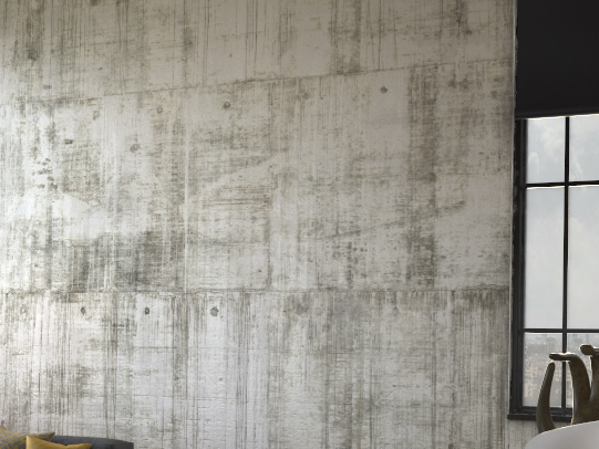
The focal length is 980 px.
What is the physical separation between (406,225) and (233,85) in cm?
183

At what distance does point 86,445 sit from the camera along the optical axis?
5.16 metres

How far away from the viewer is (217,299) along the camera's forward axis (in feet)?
25.3

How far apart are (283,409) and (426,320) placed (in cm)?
129

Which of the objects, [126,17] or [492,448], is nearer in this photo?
[492,448]

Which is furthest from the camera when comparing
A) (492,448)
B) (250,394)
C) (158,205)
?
(158,205)

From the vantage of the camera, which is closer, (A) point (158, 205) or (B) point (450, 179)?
(B) point (450, 179)

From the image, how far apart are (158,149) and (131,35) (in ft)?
3.34

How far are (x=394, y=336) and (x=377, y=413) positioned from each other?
0.58 m

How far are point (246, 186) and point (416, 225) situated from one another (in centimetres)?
140

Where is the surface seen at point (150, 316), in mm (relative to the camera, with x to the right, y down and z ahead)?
(-1214, 748, 7895)

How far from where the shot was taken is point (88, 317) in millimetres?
8078

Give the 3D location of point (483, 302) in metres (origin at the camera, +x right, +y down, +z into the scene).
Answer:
(1.31, 0.56, 7.06)

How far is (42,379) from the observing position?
26.7ft

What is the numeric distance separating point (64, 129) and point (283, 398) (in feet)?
9.89

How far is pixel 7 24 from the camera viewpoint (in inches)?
345

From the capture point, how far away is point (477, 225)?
7.16 m

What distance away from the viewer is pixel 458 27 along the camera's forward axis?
742 cm

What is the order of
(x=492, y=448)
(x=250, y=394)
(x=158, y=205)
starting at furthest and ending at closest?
(x=158, y=205) → (x=250, y=394) → (x=492, y=448)

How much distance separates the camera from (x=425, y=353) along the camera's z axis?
7.13 metres

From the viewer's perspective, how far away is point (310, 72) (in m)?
7.75

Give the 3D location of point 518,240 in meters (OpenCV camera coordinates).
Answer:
(1.56, 0.12, 7.12)

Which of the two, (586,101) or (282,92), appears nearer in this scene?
(586,101)
